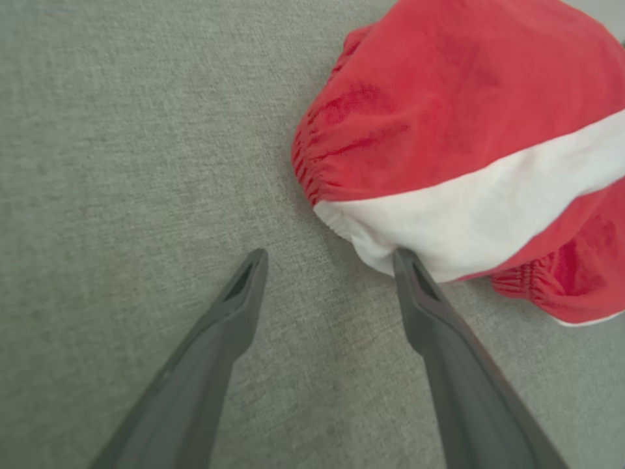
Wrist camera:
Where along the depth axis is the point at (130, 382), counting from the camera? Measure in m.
About 0.081 m
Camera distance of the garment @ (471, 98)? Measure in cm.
About 9.4 cm
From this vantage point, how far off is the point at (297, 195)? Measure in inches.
About 4.5 in
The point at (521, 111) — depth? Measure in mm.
About 95 mm
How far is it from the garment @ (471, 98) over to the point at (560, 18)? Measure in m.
About 0.071 m
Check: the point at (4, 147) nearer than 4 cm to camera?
No
